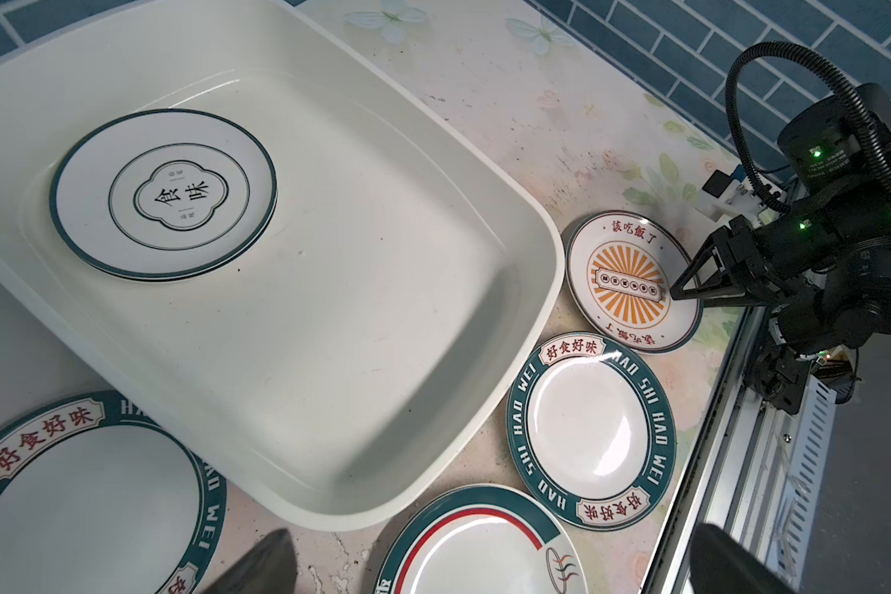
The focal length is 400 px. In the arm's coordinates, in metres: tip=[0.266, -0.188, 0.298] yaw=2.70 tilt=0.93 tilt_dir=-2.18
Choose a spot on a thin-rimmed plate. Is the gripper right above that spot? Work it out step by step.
Thin-rimmed plate: at (480, 568)
Spot straight below the gripper: (412, 525)
Error right in the image ~ 0.060 m
Error up in the image ~ -0.031 m
Image right, in the arm's axes = (cos(yaw), sin(yaw)) = (cos(2.70), sin(2.70)) = (-0.904, 0.427)
Image up, in the arm's axes = (-sin(yaw), cos(yaw)) = (-0.427, -0.904)
Move = error right * image right + error up * image up = 0.060 * (-0.904, 0.427) + (-0.031) * (-0.427, -0.904) = (-0.041, 0.054) m
Goal = tip + move = (0.266, -0.188) + (-0.041, 0.054) = (0.225, -0.134) m
Length of the move = sqrt((-0.041)**2 + 0.054**2) = 0.068 m
Lined up (within 0.02 m)? 0.068 >= 0.02, so no
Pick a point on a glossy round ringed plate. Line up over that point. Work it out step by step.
Glossy round ringed plate: at (592, 438)
Spot straight below the gripper: (412, 525)
Error right in the image ~ 0.178 m
Error up in the image ~ 0.073 m
Image right, in the arm's axes = (cos(yaw), sin(yaw)) = (cos(2.70), sin(2.70)) = (-0.904, 0.427)
Image up, in the arm's axes = (-sin(yaw), cos(yaw)) = (-0.427, -0.904)
Move = error right * image right + error up * image up = 0.178 * (-0.904, 0.427) + 0.073 * (-0.427, -0.904) = (-0.192, 0.010) m
Goal = tip + move = (0.266, -0.188) + (-0.192, 0.010) = (0.074, -0.178) m
Length of the move = sqrt((-0.192)**2 + 0.010**2) = 0.192 m
Lined up already (within 0.02 m)? 0.192 >= 0.02, so no
